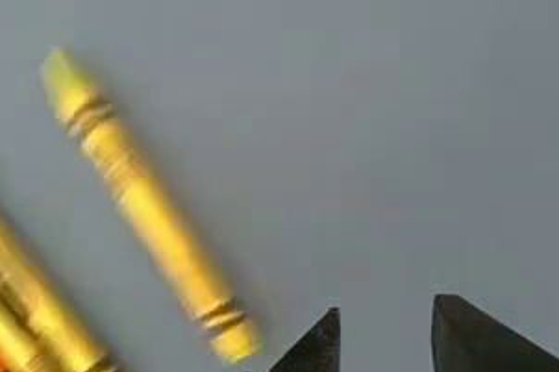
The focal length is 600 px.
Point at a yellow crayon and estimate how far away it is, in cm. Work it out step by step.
Location: (86, 115)
Edges: (48, 57), (247, 357)
Size in pixels = √((247 − 48)² + (357 − 57)²) = 360 px
True size ≈ 9.6 cm
Depth = focal length × true size / size in pixels = 600 × 9.6 / 360 = 16.0 cm
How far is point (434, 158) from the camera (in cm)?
15.4
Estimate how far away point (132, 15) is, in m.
0.158
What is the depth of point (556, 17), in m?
0.150
